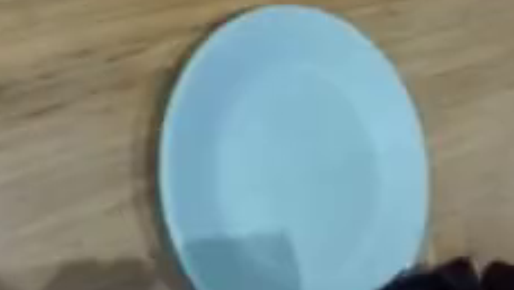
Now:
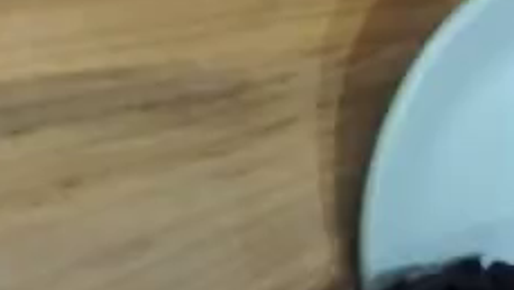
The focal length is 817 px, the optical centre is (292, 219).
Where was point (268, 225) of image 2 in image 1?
[40, 183]
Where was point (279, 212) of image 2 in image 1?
[52, 173]
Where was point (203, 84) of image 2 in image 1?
out of view
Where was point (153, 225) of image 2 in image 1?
out of view
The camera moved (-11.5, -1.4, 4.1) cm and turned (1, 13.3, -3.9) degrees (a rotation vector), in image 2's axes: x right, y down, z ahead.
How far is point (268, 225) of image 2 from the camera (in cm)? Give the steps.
Match in image 1: (40, 183)
Lens distortion: small
Corrected for the turn = (40, 183) rotated by (-1, -13.3, 3.9) degrees = (-185, 168)
Parallax in x = -185 − 268 = -453 px
Pixels from centre = -185 − 292 = -477 px
Depth = (focal length × move right − pixels from centre × move ahead) ÷ parallax = (817 × (-11.5) − (-477) × 4.1) ÷ (-453) = (-9395.5 − (-1955.7)) ÷ (-453) = -7439.8 ÷ (-453) = 16.4 cm
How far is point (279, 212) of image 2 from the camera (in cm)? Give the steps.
Match in image 1: (52, 173)
Lens distortion: small
Corrected for the turn = (52, 173) rotated by (-1, -13.3, 3.9) degrees = (-169, 159)
Parallax in x = -169 − 279 = -448 px
Pixels from centre = -169 − 292 = -461 px
Depth = (focal length × move right − pixels from centre × move ahead) ÷ parallax = (817 × (-11.5) − (-461) × 4.1) ÷ (-448) = (-9395.5 − (-1890.1)) ÷ (-448) = -7505.4 ÷ (-448) = 16.8 cm
